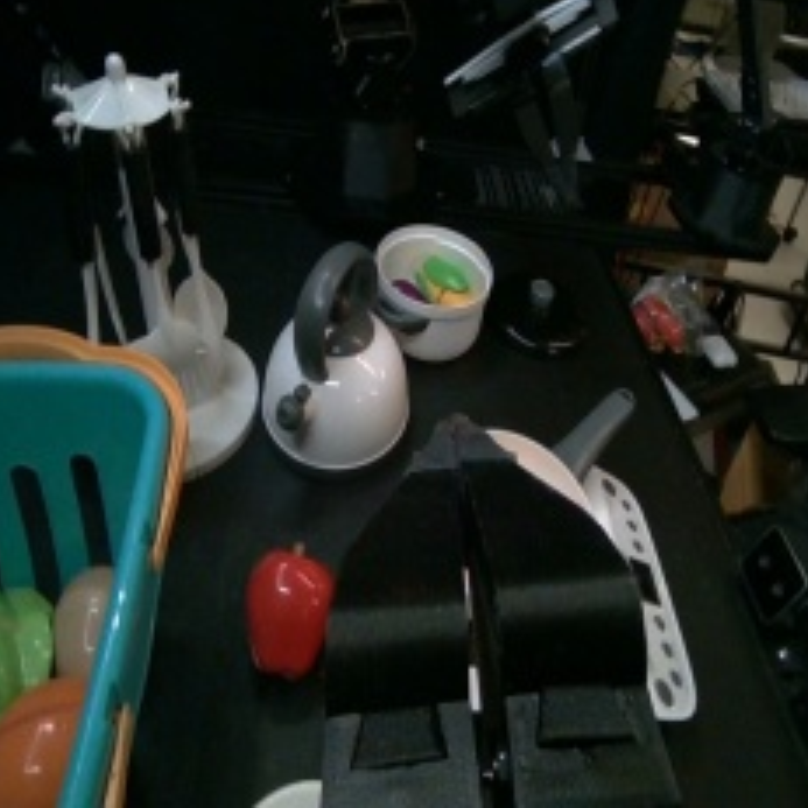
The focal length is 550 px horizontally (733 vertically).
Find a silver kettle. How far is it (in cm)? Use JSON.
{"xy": [337, 362], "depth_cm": 40.2}
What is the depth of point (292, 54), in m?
0.765
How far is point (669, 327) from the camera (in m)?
0.873
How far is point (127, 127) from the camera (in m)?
0.312
